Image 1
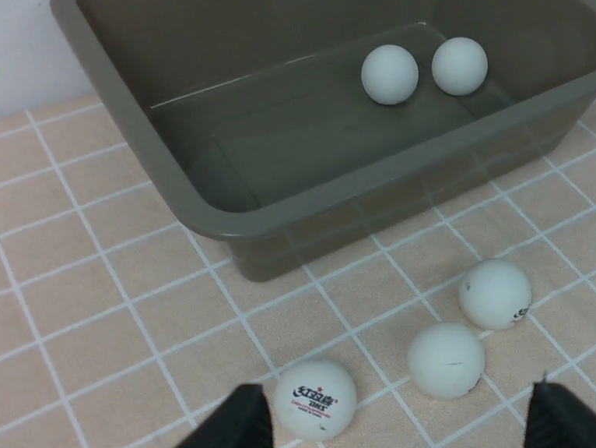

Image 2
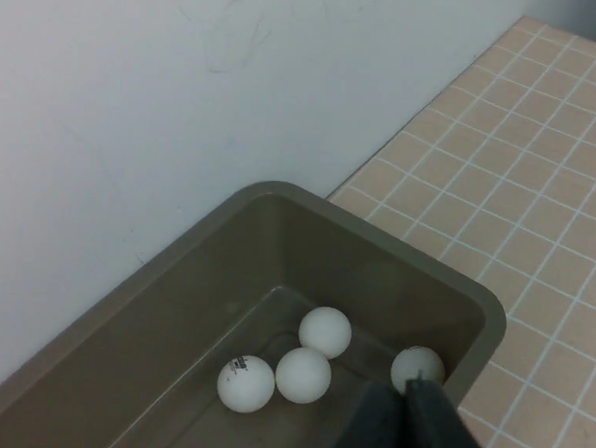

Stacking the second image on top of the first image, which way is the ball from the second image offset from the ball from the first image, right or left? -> left
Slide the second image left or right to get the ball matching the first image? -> right
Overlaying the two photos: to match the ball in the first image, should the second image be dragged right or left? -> right
